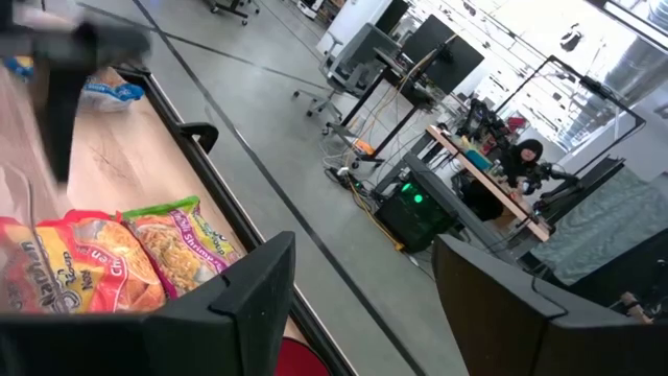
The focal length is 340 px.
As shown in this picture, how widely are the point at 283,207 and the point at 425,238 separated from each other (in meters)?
1.289

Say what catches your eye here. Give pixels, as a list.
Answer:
- person (527, 157)

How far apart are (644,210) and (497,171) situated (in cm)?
255.0

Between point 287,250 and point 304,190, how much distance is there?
99.30 inches

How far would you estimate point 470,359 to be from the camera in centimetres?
8.3

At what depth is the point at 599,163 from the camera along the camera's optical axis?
333.6 cm

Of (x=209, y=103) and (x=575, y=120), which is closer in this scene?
(x=209, y=103)

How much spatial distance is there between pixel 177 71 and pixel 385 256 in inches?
87.34

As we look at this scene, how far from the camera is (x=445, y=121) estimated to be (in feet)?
10.523

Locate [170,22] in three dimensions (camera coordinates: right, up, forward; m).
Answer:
(-1.623, 1.663, 3.354)

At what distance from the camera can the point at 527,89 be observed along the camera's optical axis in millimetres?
3561

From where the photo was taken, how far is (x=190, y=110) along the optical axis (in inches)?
95.55

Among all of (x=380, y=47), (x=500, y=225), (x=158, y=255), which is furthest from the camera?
(x=380, y=47)

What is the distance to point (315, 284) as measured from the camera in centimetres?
192.5

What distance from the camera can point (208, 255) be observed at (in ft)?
1.290

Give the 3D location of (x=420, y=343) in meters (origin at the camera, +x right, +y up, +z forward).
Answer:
(0.539, -0.957, 2.113)

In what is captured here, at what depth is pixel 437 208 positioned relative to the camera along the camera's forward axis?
278.5 centimetres

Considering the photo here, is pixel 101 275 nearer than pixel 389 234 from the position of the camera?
Yes
